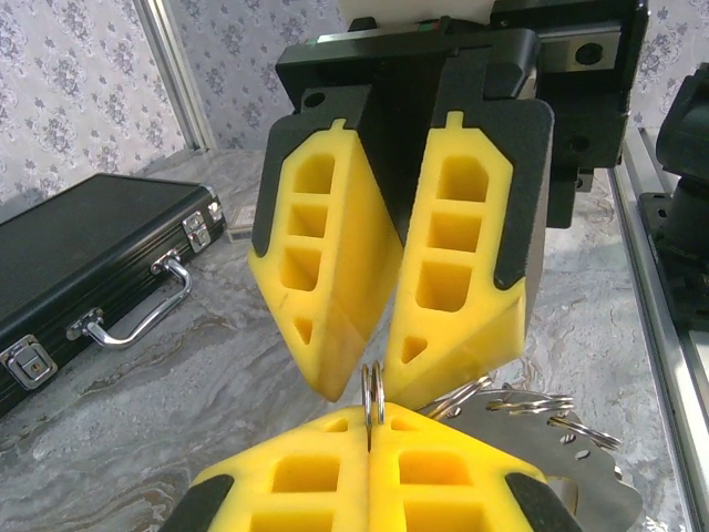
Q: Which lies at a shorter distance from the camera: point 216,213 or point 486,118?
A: point 486,118
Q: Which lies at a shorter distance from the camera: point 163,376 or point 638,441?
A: point 638,441
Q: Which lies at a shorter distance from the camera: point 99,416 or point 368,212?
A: point 368,212
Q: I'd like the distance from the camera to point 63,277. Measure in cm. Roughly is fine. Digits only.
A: 37
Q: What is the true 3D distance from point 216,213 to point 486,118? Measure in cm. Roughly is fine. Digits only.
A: 44
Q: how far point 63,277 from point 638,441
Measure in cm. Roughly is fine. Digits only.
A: 44
